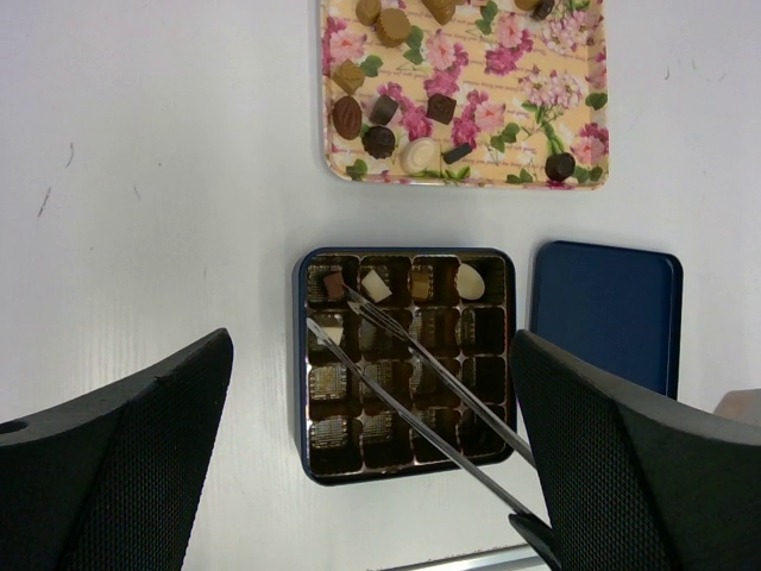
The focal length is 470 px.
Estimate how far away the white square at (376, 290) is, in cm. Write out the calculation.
Real span ≈ 2.4 cm
Edge pixels: (366, 276), (383, 299)
Apparent span = √((383 - 366)² + (299 - 276)²) = 29 px
Depth = focal length × real span / apparent span = 470 × 2.4 / 29 = 38.9 cm
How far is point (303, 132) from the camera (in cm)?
40.1
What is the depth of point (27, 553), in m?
0.067
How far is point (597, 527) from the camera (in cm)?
9.4
